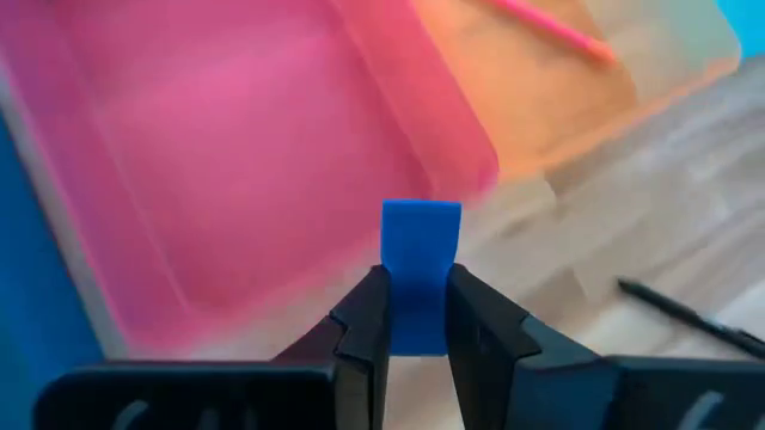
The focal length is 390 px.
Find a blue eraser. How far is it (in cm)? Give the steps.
Position in the image: (421, 233)
Edges: (417, 354), (421, 200)
Size in pixels = sqrt((421 - 417)**2 + (354 - 200)**2) = 154 px
Real size ~ 4.0 cm
Depth = focal length * real size / size in pixels = 390 * 4.0 / 154 = 10.1 cm
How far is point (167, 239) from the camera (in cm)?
22.1
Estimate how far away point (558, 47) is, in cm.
30.6
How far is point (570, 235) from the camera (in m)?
0.28
